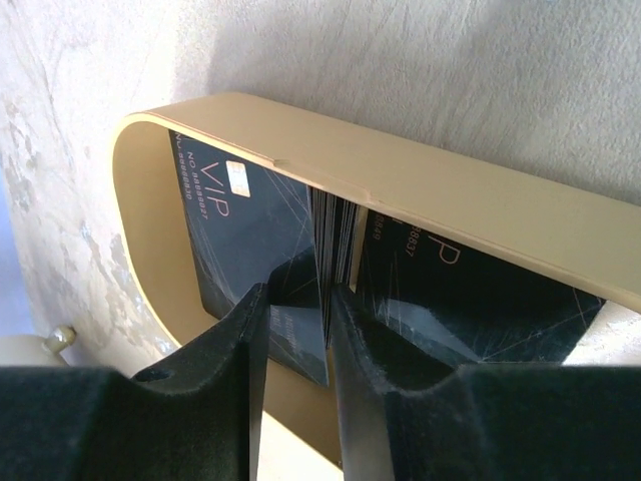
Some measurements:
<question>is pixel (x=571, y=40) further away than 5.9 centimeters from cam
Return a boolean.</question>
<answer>true</answer>
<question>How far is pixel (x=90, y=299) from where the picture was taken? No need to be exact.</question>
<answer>It's about 0.38 meters away.</answer>
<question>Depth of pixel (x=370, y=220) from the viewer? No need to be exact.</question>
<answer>It's about 0.14 meters away.</answer>
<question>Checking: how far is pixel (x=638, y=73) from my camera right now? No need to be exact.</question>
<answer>Approximately 0.09 meters.</answer>
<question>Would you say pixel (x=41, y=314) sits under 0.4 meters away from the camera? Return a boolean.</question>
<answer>false</answer>
